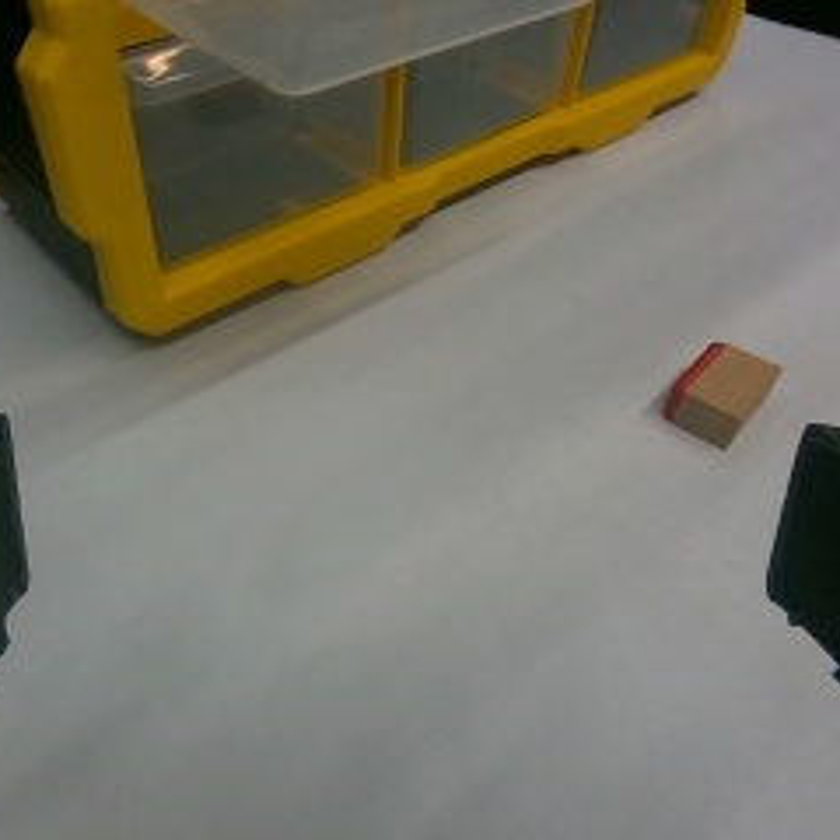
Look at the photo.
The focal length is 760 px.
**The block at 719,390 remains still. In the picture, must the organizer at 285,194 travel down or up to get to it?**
Down.

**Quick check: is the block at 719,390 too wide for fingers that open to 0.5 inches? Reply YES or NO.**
YES.

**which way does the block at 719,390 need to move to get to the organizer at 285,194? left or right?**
Left.

